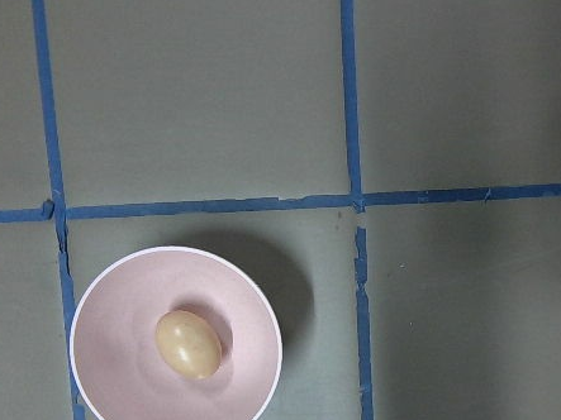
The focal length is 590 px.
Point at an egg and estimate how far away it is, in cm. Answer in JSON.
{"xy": [188, 343], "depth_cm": 44.7}
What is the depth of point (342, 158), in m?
0.466
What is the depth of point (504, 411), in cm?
48.8
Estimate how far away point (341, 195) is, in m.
0.469
